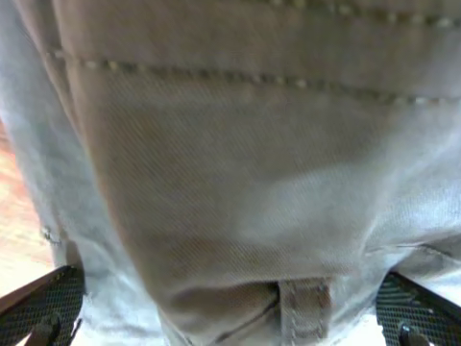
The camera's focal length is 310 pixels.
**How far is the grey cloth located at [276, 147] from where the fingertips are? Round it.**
approx. 2 in

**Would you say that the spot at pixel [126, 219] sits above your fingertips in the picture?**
yes

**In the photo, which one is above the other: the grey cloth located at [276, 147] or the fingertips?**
the grey cloth located at [276, 147]

